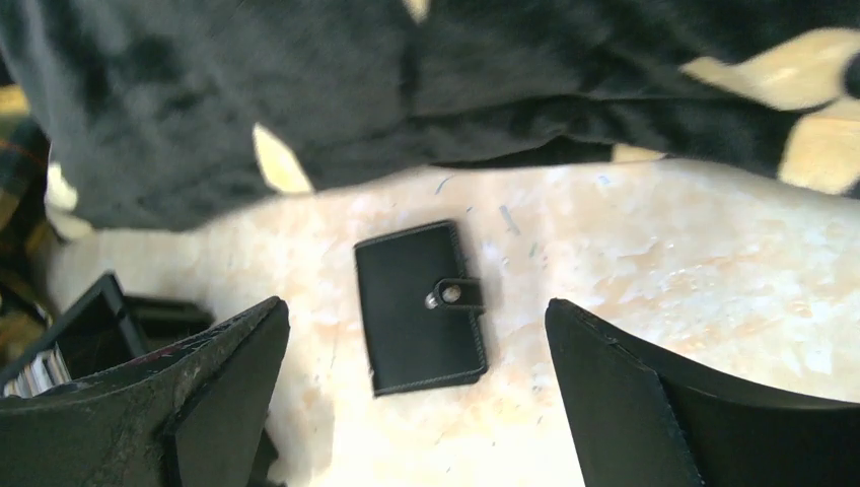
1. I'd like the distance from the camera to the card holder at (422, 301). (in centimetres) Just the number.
28.9
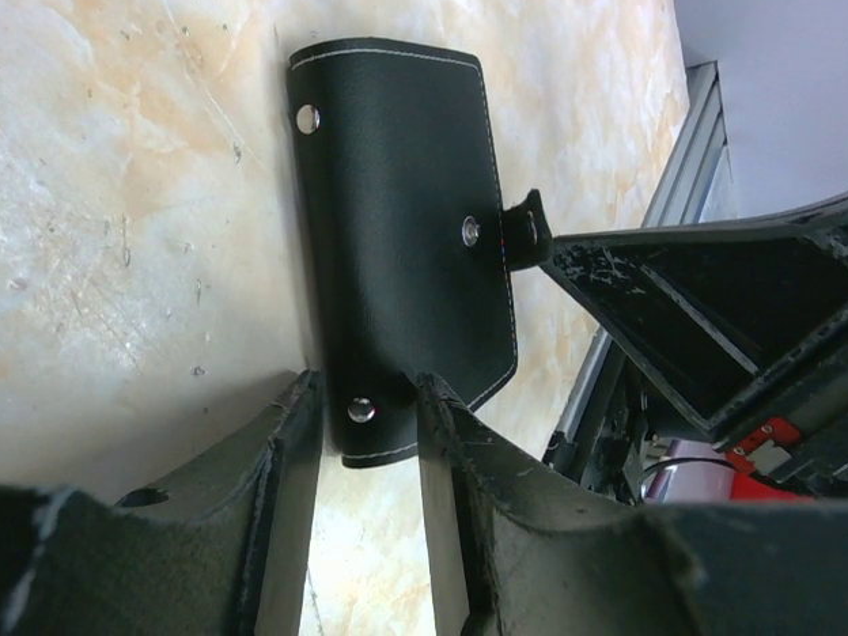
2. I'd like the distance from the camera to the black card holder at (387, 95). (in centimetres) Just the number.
14.7
